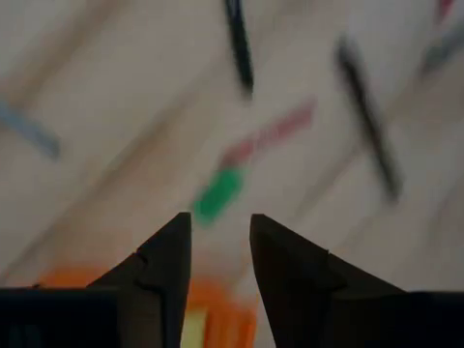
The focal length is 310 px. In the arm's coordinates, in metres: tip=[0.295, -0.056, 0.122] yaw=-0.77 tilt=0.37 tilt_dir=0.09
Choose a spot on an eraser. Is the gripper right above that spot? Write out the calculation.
Eraser: pixel (217, 193)
Where the gripper would land: (166, 190)
Error right in the picture: about 0.040 m
Error up in the picture: about -0.003 m
Picture right, in the arm's axes = (cos(yaw), sin(yaw)) = (cos(-0.77), sin(-0.77)) = (0.718, -0.696)
Picture up, in the arm's axes = (-sin(yaw), cos(yaw)) = (0.696, 0.718)
Move = error right * picture right + error up * picture up = 0.040 * (0.718, -0.696) + (-0.003) * (0.696, 0.718) = (0.027, -0.030) m
New position = tip + move = (0.295, -0.056) + (0.027, -0.030) = (0.322, -0.086) m
Length of the move = sqrt(0.027^2 + (-0.030)^2) = 0.040 m
Lined up (within 0.02 m)? 0.040 >= 0.02, so no
